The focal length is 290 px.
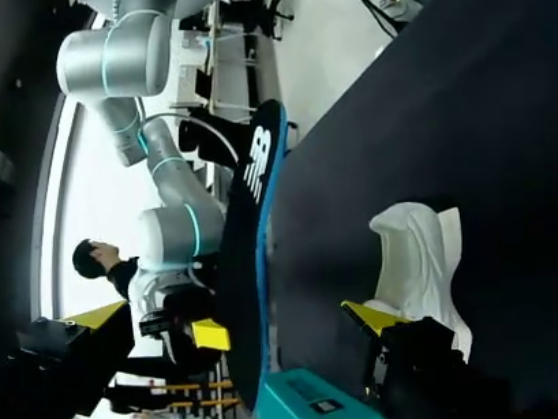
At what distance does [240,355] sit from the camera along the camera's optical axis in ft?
0.700

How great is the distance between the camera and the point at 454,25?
29.4 cm

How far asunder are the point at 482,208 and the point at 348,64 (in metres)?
1.835

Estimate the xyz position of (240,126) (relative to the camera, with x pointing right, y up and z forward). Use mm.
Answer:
(-334, 751, 2511)

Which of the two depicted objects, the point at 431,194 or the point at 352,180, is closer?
the point at 431,194

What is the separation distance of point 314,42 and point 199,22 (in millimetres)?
2379

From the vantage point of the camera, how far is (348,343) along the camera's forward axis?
0.561 m

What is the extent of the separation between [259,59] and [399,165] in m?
3.880

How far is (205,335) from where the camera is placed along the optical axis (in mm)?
242

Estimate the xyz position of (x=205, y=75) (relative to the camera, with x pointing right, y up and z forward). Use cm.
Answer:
(-83.5, 158.4, 306.8)

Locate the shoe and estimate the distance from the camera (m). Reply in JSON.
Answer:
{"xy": [416, 265], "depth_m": 0.313}

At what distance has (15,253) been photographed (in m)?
2.039

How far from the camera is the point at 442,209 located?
366mm

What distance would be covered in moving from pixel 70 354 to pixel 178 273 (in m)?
0.375

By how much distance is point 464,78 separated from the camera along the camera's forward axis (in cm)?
30.5

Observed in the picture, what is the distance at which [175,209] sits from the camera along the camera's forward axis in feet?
1.577

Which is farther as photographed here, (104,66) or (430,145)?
(430,145)

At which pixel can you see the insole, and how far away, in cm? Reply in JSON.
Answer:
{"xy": [246, 234], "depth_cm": 20.7}
